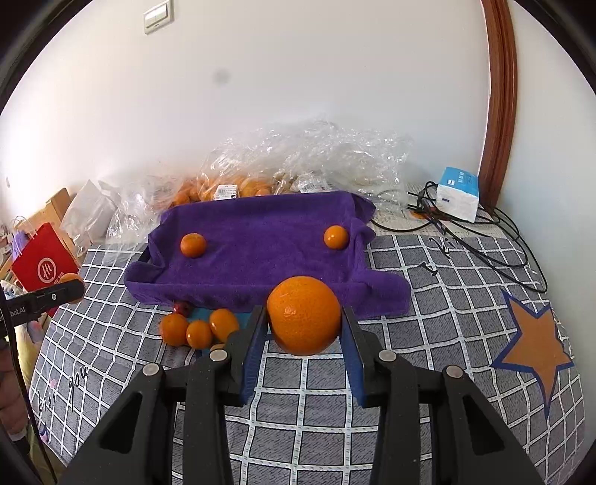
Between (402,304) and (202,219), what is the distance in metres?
0.360

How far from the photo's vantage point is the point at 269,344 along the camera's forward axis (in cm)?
22.9

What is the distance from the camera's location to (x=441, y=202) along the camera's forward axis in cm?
37.6

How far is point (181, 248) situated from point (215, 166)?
9.08 inches

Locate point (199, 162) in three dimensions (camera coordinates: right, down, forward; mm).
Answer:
(-262, -232, 508)

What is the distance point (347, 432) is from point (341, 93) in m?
0.548

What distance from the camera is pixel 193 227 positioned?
39.0 centimetres

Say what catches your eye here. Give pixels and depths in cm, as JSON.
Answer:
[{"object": "tray", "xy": [238, 291], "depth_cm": 24.0}, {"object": "white-and-blue box", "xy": [458, 192], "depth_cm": 34.2}]

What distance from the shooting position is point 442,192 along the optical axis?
0.367 m

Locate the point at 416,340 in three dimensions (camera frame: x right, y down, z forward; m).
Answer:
(0.120, 0.091, 0.210)

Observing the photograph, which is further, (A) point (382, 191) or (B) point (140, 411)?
(A) point (382, 191)

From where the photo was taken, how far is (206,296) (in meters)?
0.246

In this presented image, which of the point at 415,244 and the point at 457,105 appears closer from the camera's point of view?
the point at 415,244

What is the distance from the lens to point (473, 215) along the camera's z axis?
34.3 centimetres

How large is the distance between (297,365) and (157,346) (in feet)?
0.563

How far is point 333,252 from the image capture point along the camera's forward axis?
31.6 centimetres

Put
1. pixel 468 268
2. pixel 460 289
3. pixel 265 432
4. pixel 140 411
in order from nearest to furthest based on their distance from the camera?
pixel 140 411
pixel 265 432
pixel 460 289
pixel 468 268

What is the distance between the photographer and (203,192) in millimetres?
463
